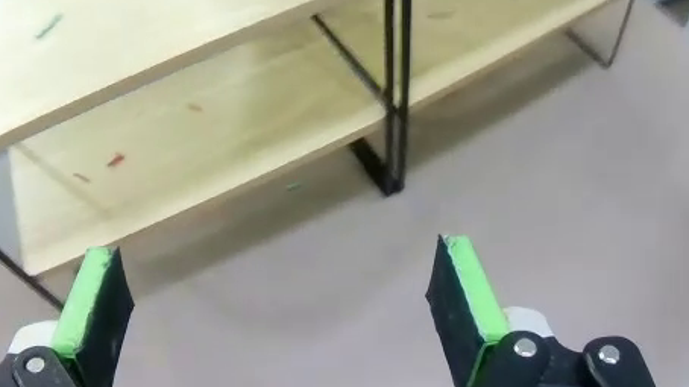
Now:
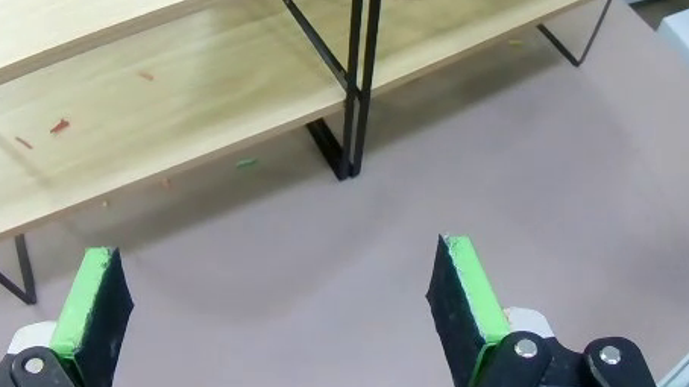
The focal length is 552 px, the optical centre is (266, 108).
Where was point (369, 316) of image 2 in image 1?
[422, 324]
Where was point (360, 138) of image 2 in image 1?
[402, 154]
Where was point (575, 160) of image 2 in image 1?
[613, 159]
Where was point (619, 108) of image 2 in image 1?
[652, 105]
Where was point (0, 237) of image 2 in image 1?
[62, 268]
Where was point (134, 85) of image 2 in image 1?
[184, 118]
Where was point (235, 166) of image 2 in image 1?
[285, 189]
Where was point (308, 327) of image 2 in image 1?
[364, 338]
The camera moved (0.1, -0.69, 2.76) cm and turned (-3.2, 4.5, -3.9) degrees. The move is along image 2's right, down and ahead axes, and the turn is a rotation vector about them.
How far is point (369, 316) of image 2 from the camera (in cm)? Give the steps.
Match in image 1: (422, 324)
Lens distortion: too large to triangulate
Estimated depth ≈ 55.6 cm
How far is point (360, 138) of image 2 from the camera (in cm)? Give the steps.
Match in image 1: (402, 154)
Lens distortion: small
Without the rotation = (402, 154) rotated by (3.2, -4.5, 3.9) degrees = (354, 130)
Disparity in y = 130 − 138 = -8 px, too small to triangulate
Estimated depth ≈ 58.6 cm
